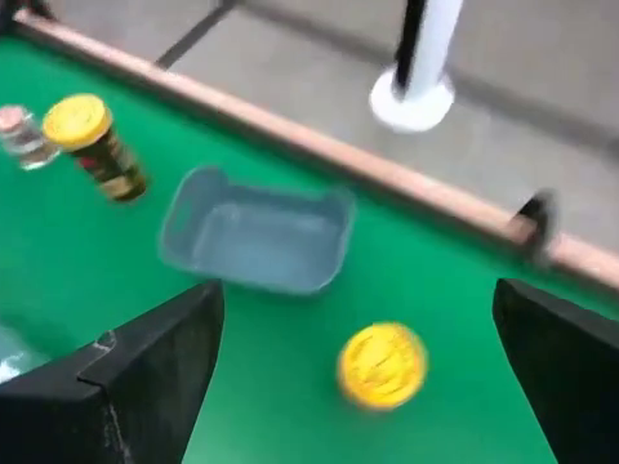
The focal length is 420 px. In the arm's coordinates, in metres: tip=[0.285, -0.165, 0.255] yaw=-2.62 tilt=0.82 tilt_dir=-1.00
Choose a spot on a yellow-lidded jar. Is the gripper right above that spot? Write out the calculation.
Yellow-lidded jar: pixel (379, 365)
Spot straight below the gripper: (363, 379)
Gap right in the picture: about 0.011 m
Gap up in the picture: about 0.009 m
Picture right, in the arm's axes = (cos(yaw), sin(yaw)) = (cos(-2.62), sin(-2.62)) = (-0.867, -0.498)
Picture up, in the arm's axes = (-sin(yaw), cos(yaw)) = (0.498, -0.867)
Move = gap right * picture right + gap up * picture up = 0.011 * (-0.867, -0.498) + 0.009 * (0.498, -0.867) = (-0.005, -0.013) m
New position = tip + move = (0.285, -0.165) + (-0.005, -0.013) = (0.280, -0.178) m
Length of the move = sqrt((-0.005)^2 + (-0.013)^2) = 0.014 m
Lined up (within 0.02 m)? 0.014 < 0.02, so yes
